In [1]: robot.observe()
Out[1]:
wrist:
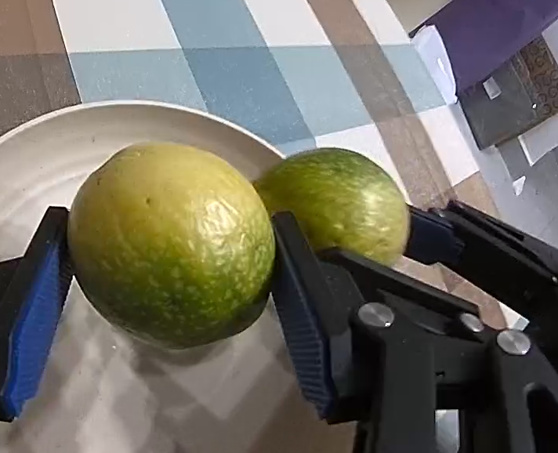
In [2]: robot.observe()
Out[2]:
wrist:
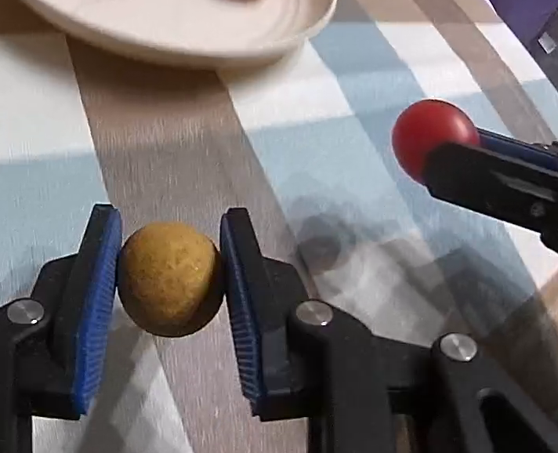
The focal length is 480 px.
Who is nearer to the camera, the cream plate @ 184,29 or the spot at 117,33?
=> spot at 117,33
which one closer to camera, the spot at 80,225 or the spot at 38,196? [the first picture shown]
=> spot at 80,225
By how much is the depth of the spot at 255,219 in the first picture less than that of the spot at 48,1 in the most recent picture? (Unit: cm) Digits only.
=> 6.1
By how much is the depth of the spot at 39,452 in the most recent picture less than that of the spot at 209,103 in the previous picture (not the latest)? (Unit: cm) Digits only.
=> 13.4
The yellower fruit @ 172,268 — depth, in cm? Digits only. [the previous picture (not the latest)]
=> 9.8
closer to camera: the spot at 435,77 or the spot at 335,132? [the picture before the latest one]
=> spot at 335,132
